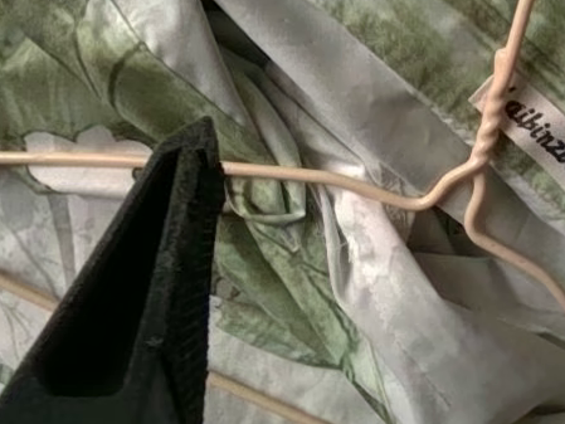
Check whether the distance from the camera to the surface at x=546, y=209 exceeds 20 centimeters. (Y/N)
Y
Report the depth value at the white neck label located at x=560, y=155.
23.1 centimeters
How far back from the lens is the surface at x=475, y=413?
25.0 centimeters
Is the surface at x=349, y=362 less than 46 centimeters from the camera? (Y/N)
Y
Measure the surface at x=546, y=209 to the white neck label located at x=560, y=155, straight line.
1.9 centimeters
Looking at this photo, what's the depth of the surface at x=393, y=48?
22.5 centimeters
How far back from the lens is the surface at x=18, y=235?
30.4 centimeters
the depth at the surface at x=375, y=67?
22.9 centimeters
